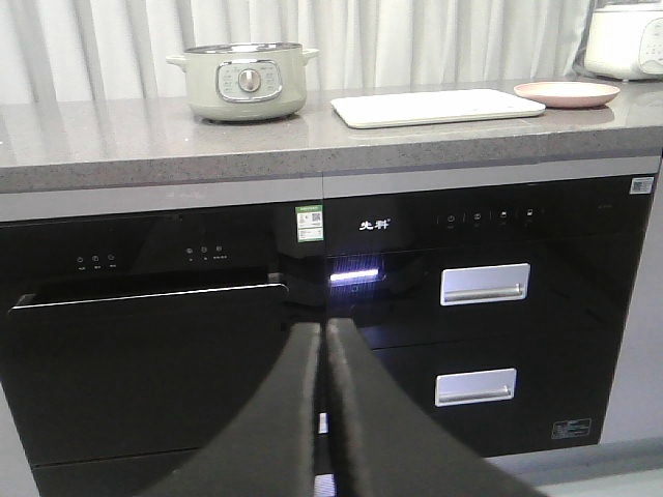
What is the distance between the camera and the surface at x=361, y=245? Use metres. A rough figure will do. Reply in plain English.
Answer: The distance from the camera to the surface at x=361, y=245 is 0.89 metres.
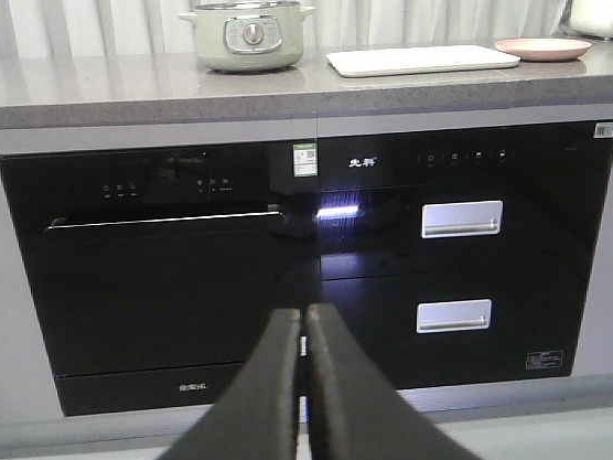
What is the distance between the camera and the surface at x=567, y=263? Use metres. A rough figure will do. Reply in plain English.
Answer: The distance from the camera to the surface at x=567, y=263 is 1.18 metres.
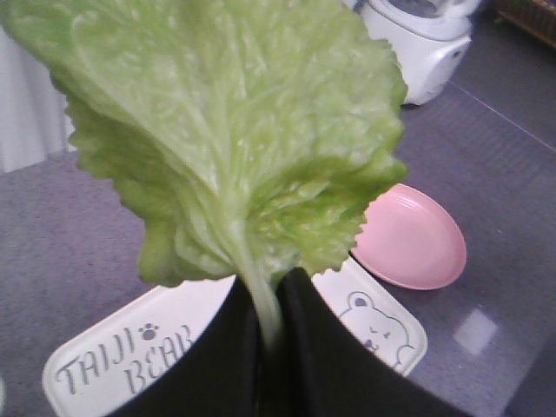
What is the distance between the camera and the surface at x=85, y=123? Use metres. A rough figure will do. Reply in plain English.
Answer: The distance from the camera to the surface at x=85, y=123 is 0.11 metres.
